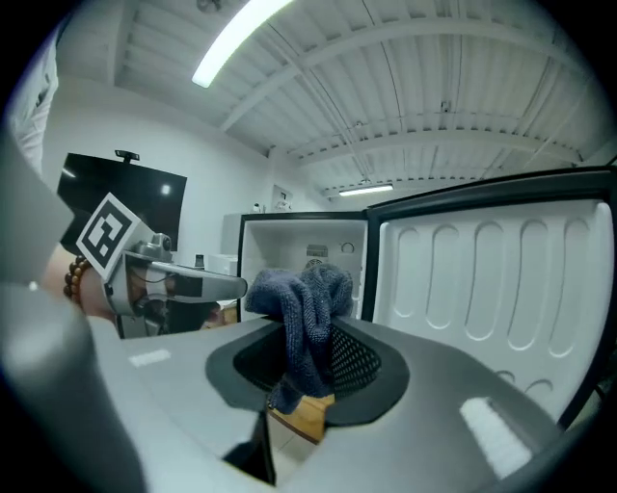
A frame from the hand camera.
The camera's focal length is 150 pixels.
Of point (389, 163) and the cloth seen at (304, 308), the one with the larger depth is point (389, 163).
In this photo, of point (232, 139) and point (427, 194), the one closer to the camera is point (427, 194).
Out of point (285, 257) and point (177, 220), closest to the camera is point (285, 257).
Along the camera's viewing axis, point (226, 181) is 6 ft out.
